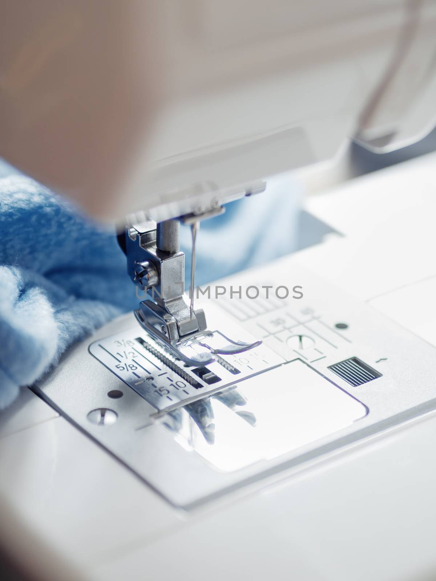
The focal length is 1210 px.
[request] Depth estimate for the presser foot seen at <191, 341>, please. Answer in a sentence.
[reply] Its depth is about 328 mm.
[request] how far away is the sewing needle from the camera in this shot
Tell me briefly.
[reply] About 319 mm.
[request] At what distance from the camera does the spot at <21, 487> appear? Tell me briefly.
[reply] Looks like 290 mm.
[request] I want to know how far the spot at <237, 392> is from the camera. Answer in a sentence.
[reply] The camera is 321 mm from the spot at <237, 392>.
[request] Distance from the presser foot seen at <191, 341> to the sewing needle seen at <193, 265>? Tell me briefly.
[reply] approx 22 mm
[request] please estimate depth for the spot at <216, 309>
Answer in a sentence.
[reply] The camera is 358 mm from the spot at <216, 309>.
